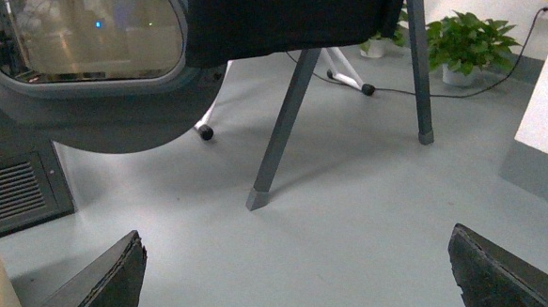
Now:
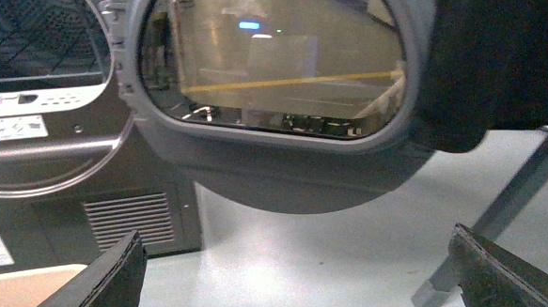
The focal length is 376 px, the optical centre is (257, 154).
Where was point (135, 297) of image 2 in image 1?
on the gripper
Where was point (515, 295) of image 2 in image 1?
on the gripper
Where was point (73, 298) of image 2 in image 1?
on the gripper
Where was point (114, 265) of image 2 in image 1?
on the gripper
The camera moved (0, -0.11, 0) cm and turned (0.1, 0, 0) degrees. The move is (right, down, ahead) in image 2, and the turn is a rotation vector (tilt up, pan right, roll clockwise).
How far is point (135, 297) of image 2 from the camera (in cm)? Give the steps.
Same point in image 1: it moves with the camera, so can't triangulate
Depth ≈ 9.2 cm
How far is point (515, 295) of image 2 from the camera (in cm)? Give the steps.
Same point in image 1: it moves with the camera, so can't triangulate
Depth ≈ 7.6 cm
